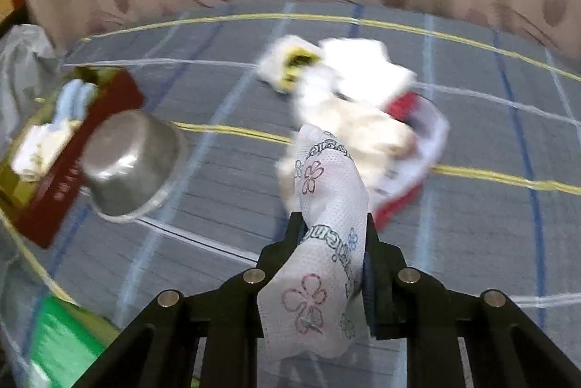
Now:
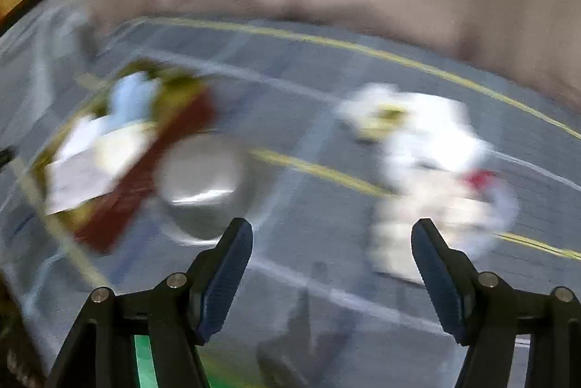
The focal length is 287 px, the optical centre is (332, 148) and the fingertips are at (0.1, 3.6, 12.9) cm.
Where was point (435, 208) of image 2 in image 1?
[336, 138]
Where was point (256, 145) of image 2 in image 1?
[177, 119]
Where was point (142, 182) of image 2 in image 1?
[76, 170]
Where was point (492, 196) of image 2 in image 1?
[417, 121]
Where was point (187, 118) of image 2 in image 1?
[108, 105]
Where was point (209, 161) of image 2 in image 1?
[119, 136]
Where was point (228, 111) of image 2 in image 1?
[153, 95]
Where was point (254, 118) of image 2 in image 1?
[176, 96]
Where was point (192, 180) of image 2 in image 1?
[102, 156]
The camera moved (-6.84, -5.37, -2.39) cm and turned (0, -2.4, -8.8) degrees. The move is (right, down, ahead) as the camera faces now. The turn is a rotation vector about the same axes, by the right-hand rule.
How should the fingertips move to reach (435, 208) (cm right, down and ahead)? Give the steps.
Same point in image 1: (336, 138)
Lens distortion: too large to triangulate
Depth ≈ 21.4 cm
Right of the camera ≈ 8.3 cm
Down from the camera ≈ 4.8 cm
From the fingertips = (right, down, depth) − fingertips = (8.3, 4.8, 21.4) − (0.1, 3.6, 12.9) = (8.2, 1.2, 8.5) cm
If I closed now, would that point be between the fingertips? no
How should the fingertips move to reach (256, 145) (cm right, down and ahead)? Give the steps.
Same point in image 1: (177, 119)
Lens distortion: too large to triangulate
Depth ≈ 31.2 cm
Right of the camera ≈ -8.5 cm
Down from the camera ≈ -0.3 cm
From the fingertips = (right, down, depth) − fingertips = (-8.5, -0.3, 31.2) − (0.1, 3.6, 12.9) = (-8.6, -3.9, 18.3) cm
If I closed now, would that point be between the fingertips? no
